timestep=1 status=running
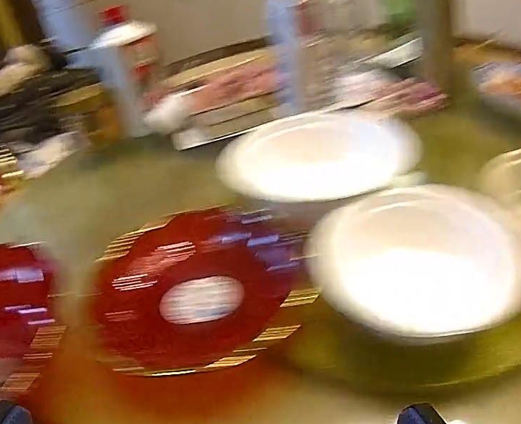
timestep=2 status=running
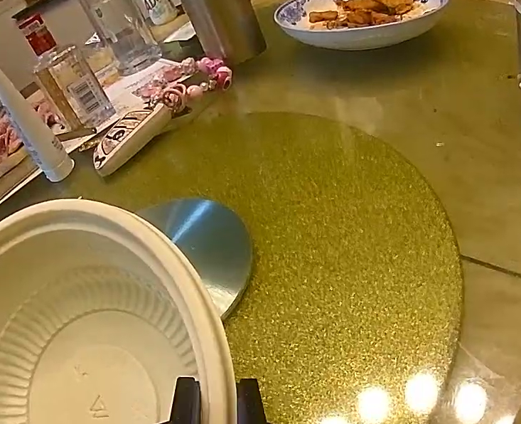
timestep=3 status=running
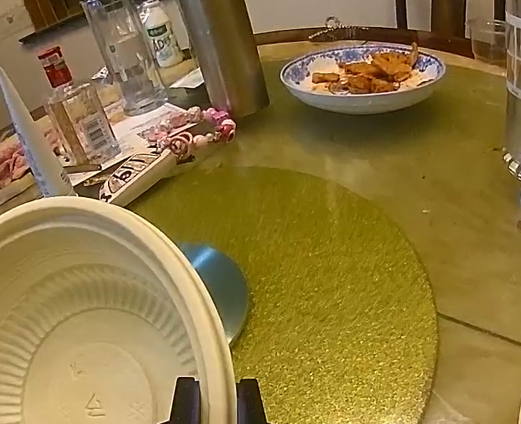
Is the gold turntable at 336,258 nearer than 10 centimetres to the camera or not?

No

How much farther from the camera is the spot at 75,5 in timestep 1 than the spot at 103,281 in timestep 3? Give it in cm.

155.8 centimetres

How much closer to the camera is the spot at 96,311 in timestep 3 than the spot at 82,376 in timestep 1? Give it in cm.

13.6 centimetres

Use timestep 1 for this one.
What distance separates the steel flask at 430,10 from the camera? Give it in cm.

49.1 centimetres

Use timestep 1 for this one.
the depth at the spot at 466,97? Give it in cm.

56.2 centimetres

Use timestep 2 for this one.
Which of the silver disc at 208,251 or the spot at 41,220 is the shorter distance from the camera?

The spot at 41,220

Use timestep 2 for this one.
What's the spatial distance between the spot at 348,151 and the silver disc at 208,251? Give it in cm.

11.5 centimetres

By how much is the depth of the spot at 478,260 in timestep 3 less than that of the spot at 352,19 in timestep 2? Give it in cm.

12.5 centimetres

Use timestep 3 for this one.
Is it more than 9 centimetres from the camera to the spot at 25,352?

Yes

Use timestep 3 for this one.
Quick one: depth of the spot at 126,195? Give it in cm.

36.0 centimetres

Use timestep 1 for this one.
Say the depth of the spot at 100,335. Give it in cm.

26.6 centimetres

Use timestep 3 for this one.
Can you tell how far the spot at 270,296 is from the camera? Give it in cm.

25.7 centimetres

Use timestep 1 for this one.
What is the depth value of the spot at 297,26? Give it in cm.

43.5 centimetres

